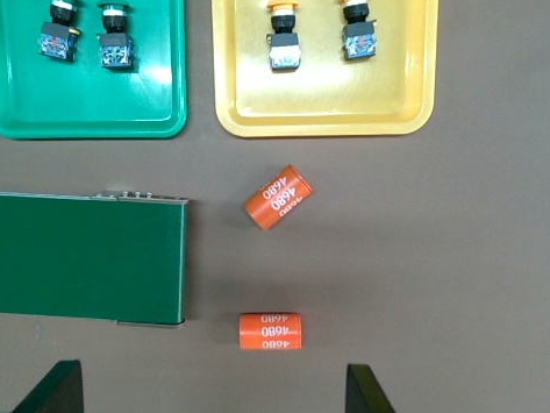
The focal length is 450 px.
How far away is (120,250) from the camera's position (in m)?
0.53

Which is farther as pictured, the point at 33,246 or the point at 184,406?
the point at 184,406

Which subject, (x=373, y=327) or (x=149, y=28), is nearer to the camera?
(x=149, y=28)

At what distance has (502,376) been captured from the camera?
0.64m

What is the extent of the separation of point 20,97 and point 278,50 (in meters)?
0.34

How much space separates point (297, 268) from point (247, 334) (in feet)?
0.36

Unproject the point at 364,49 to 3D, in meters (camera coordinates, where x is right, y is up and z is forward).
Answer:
(0.105, 0.186, 0.541)

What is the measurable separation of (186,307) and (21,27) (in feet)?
1.39

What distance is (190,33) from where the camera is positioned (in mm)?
558

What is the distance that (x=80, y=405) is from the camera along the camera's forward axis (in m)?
0.14

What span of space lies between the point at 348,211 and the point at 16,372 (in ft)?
1.71

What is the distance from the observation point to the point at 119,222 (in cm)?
52.4

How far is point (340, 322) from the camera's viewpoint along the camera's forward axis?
62.2cm

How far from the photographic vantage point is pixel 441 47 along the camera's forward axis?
0.57 metres

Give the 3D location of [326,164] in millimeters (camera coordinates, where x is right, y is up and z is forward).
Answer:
(65, 54, 588)

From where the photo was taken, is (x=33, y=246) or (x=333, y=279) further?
(x=333, y=279)

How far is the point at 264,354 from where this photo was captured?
24.66 inches

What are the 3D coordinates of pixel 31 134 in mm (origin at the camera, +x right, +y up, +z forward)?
(-307, 91, 550)

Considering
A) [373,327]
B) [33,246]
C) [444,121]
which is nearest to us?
[33,246]

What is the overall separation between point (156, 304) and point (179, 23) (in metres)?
0.34

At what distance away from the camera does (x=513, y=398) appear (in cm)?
64.7

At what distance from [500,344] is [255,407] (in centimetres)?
35.3

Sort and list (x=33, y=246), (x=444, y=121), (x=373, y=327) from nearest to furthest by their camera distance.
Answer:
(x=33, y=246), (x=444, y=121), (x=373, y=327)
